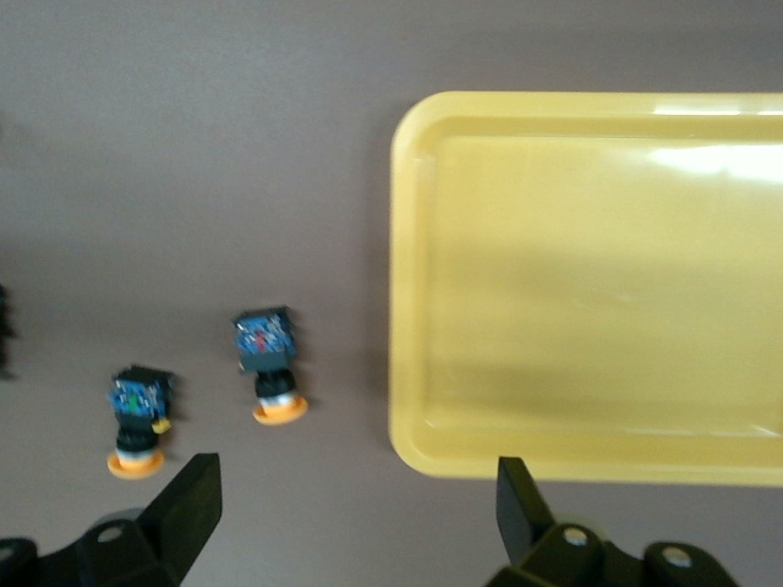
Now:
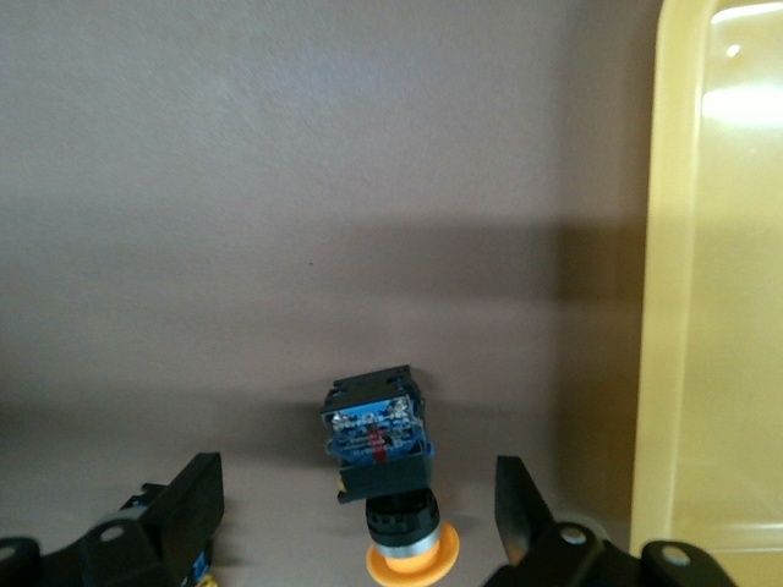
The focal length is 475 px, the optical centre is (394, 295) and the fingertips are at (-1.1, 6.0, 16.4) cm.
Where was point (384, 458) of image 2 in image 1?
[263, 351]
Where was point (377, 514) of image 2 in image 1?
[259, 381]
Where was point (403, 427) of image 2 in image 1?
[274, 334]
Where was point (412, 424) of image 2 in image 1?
[279, 333]
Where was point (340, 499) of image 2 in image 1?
[240, 372]
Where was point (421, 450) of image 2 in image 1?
[284, 348]
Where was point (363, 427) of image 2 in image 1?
[254, 332]
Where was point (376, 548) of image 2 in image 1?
[258, 401]
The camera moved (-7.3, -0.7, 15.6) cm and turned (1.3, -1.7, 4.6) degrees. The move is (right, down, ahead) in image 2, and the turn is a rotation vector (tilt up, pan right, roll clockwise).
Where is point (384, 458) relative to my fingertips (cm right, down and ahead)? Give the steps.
Same point in image 1: (263, 351)
Lens distortion: small
Without the rotation = (263, 351) rotated by (-1.3, 1.7, -4.6) degrees = (283, 371)
Shift in x = 283 - 384 = -101 px
Pixels from centre = 283 - 394 = -111 px
Depth = (focal length * move right - pixels from centre * move ahead) / shift = (475 * (-7.3) - (-111) * 15.6) / (-101) = (-3467.5 - (-1731.6)) / (-101) = -1735.9 / (-101) = 17.2 cm
Right of the camera = (x - centre x) * depth / focal length = (384 - 394) * 17.2 / 475 = -0.4 cm
Down from the camera = (y - centre y) * depth / focal length = (458 - 295) * 17.2 / 475 = 5.9 cm
Offset = (right, down, depth) - fingertips = (-0.4, 5.9, 17.2) - (-1.1, 6.0, 16.4) = (0.7, -0.1, 0.8) cm
If I closed now, would that point be between the fingertips? maybe
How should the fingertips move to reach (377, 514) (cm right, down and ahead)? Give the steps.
Same point in image 1: (259, 381)
Lens distortion: small
Without the rotation = (259, 381) rotated by (-1.3, 1.7, -4.6) degrees = (281, 401)
Shift in y = 401 - 514 = -113 px
Pixels from centre = 401 - 295 = 106 px
Depth = (focal length * move down - pixels from centre * move ahead) / shift = (475 * (-0.7) - 106 * 15.6) / (-113) = (-332.5 - 1653.6) / (-113) = -1986.1 / (-113) = 17.6 cm
Right of the camera = (x - centre x) * depth / focal length = (377 - 394) * 17.6 / 475 = -0.6 cm
Down from the camera = (y - centre y) * depth / focal length = (514 - 295) * 17.6 / 475 = 8.1 cm
Offset = (right, down, depth) - fingertips = (-0.6, 8.1, 17.6) - (-1.1, 6.0, 16.4) = (0.5, 2.1, 1.2) cm
If I closed now, would that point be between the fingertips? no
